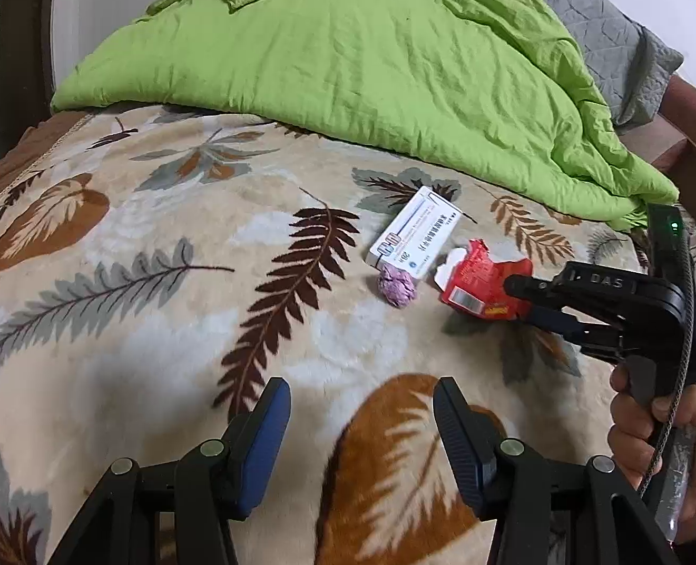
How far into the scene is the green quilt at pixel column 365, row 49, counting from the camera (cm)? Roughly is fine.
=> 39 cm
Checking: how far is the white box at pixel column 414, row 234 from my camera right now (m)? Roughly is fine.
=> 0.29 m
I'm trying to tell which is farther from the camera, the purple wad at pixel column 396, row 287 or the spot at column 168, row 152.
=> the spot at column 168, row 152
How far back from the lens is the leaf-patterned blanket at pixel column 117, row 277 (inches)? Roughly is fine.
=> 8 in
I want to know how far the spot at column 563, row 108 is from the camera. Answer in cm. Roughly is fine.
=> 49 cm
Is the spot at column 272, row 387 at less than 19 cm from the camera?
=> yes
